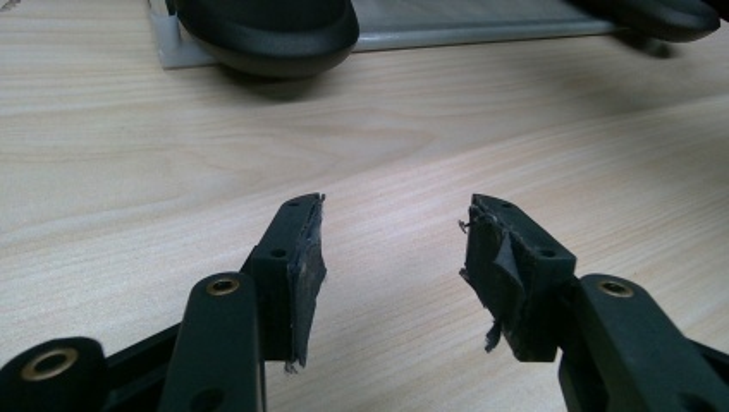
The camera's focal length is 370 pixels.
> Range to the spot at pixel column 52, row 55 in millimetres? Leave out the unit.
180
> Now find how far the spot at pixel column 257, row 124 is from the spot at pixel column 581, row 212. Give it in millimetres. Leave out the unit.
169
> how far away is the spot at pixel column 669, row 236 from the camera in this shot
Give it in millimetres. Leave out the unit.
193
